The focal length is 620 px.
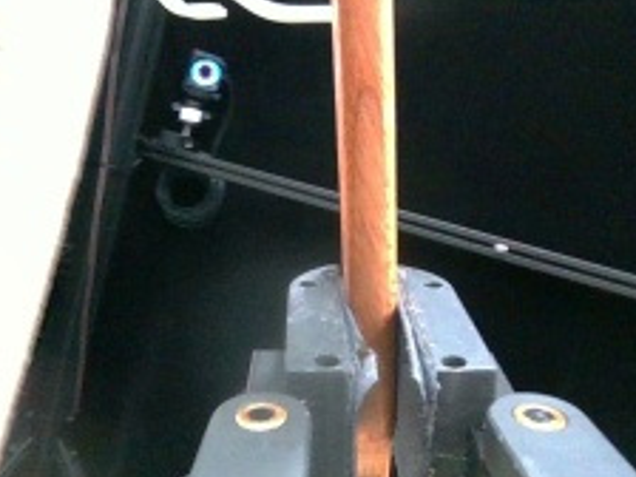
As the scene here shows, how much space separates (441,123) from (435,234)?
0.693 ft

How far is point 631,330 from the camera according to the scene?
3.477 ft

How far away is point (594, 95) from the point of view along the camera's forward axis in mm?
1089

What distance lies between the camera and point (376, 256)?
0.311 feet

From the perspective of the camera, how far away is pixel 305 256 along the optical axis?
1320 mm

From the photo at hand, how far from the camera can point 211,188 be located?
141.5 cm

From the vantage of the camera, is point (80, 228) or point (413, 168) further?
point (80, 228)

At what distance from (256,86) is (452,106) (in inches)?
16.76

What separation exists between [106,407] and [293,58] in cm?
95.5

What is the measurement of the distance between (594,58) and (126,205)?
1042 mm

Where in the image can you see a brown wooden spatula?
(364, 109)

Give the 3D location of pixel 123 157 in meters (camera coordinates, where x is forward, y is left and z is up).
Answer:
(1.359, 0.427, 0.177)

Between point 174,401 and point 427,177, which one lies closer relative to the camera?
point 427,177

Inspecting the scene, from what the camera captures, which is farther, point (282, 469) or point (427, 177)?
point (427, 177)

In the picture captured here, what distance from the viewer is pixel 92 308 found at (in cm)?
144.3

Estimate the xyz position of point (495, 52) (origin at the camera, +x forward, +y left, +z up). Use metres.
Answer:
(1.150, -0.323, 0.338)

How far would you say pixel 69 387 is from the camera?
1.41 m

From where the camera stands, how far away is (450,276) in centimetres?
118.4
